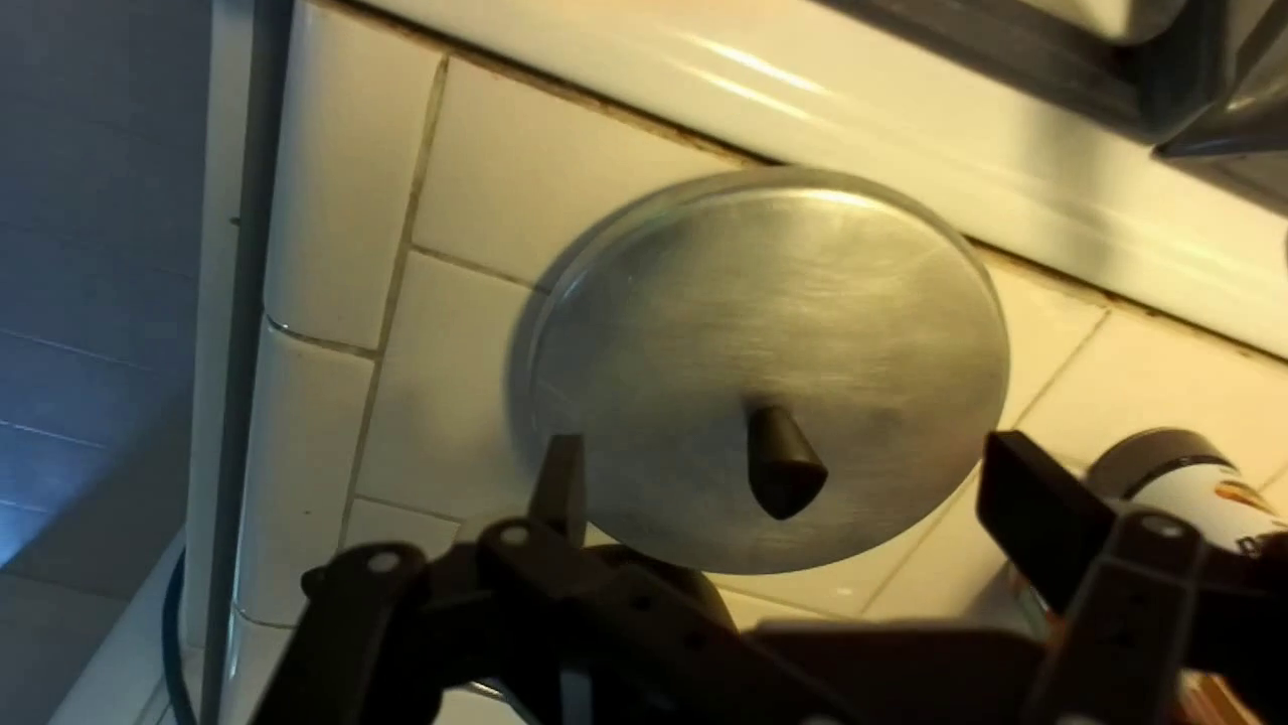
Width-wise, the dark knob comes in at 0.8 inches.
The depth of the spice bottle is 10.1 inches.
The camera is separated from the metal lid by 8.2 inches.
